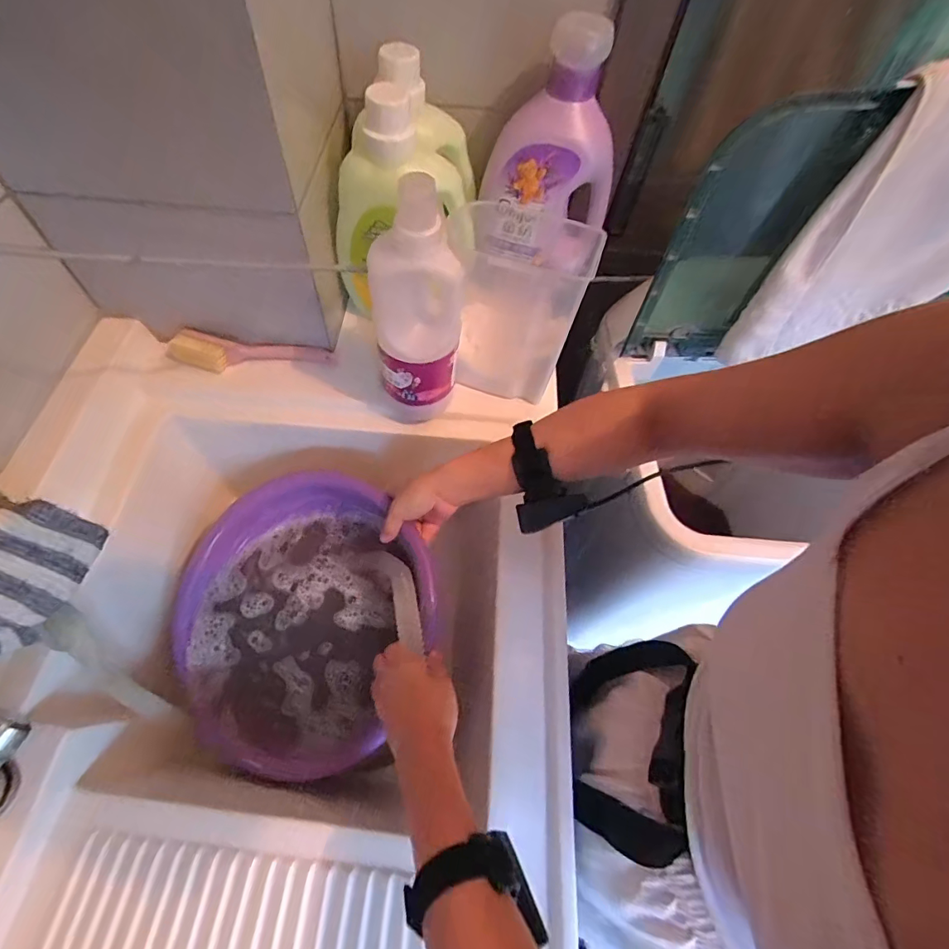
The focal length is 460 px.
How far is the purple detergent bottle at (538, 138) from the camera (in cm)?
57.6
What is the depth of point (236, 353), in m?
0.60
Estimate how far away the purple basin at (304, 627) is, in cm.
55.5
